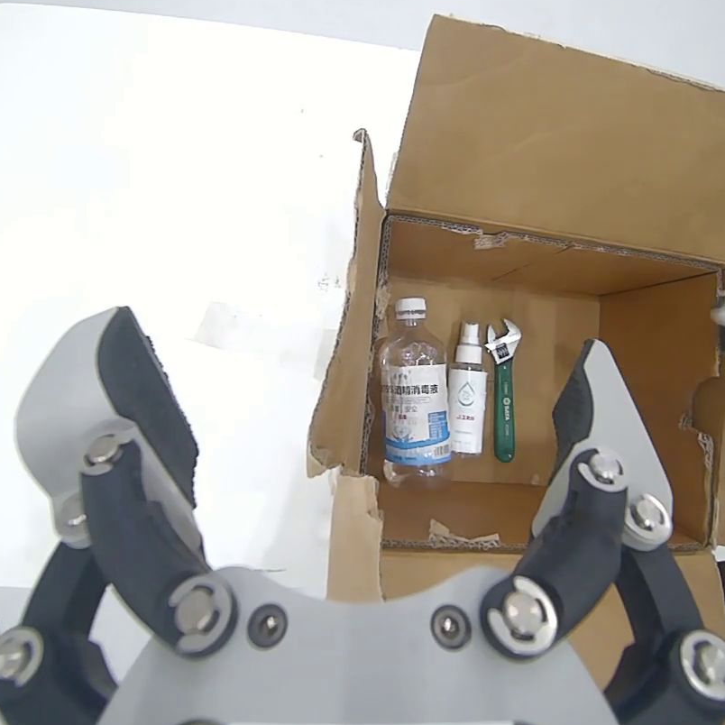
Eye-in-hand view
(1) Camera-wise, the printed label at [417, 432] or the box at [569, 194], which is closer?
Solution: The box
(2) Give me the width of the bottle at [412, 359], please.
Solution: Approximately 6.0 cm
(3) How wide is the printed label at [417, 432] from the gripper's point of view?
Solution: Approximately 5.8 cm
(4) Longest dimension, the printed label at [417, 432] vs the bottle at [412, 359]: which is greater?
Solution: The bottle
